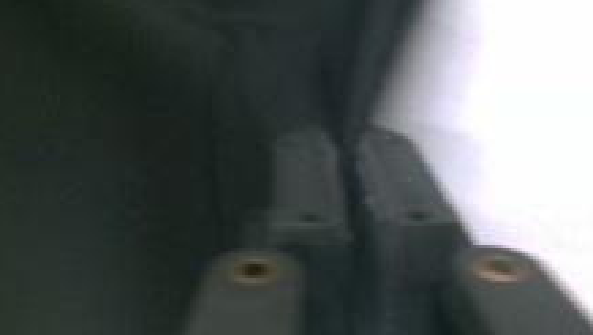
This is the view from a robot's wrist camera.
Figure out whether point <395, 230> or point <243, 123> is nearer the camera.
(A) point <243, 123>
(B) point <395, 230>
B
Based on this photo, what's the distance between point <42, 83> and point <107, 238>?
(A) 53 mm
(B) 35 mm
A
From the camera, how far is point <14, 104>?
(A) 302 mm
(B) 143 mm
B
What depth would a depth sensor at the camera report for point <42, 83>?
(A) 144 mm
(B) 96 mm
A
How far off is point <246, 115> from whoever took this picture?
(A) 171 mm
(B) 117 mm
B
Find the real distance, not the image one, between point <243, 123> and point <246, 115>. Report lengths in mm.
2 mm.
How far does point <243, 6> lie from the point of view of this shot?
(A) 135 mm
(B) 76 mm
A
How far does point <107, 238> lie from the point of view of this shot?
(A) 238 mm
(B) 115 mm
B
